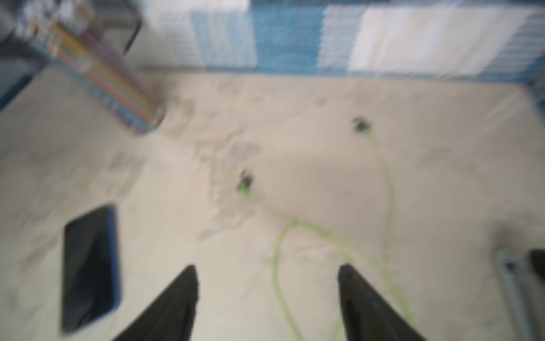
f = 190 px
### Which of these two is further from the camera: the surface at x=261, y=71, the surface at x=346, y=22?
The surface at x=261, y=71

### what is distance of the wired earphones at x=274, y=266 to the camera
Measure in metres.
0.260 m

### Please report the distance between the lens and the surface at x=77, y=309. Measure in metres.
0.247 m

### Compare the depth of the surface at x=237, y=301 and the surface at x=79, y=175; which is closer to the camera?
The surface at x=237, y=301

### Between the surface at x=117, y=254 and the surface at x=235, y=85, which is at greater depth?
The surface at x=235, y=85

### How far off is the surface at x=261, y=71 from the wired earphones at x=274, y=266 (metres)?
0.384 m

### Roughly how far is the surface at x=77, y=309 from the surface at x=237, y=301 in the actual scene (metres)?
0.208 m

